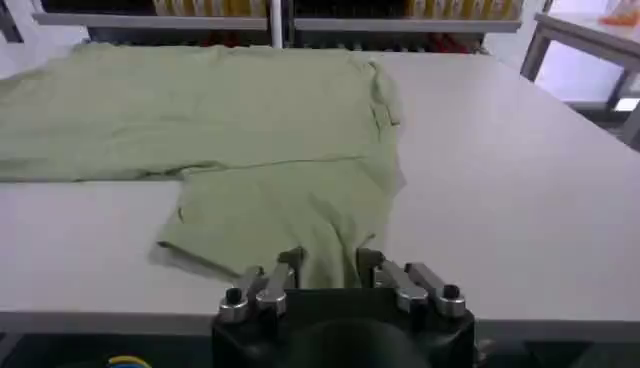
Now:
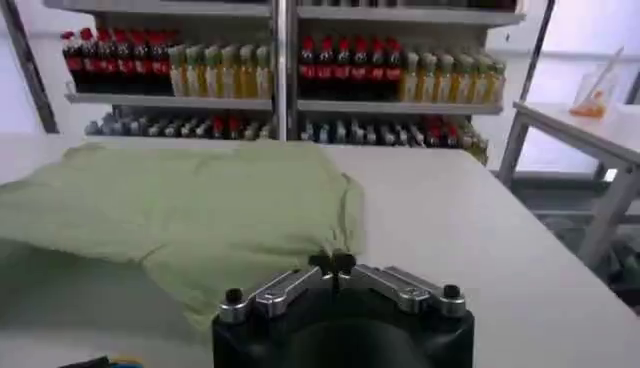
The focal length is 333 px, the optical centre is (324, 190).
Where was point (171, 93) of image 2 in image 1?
[153, 11]
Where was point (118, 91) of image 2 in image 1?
[93, 8]
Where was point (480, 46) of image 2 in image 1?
out of view
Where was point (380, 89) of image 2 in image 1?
[386, 4]
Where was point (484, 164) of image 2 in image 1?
hidden
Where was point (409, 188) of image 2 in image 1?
[432, 89]
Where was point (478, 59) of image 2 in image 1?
out of view
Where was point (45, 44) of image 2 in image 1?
out of view
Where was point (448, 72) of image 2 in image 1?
out of view
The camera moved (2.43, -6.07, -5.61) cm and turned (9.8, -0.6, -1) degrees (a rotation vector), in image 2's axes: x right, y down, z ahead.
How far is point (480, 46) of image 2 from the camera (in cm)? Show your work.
In image 1: out of view, so can't triangulate
Estimated depth ≈ 163.3 cm
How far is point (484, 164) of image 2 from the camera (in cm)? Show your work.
In image 1: hidden, so can't triangulate
Estimated depth ≈ 152.7 cm
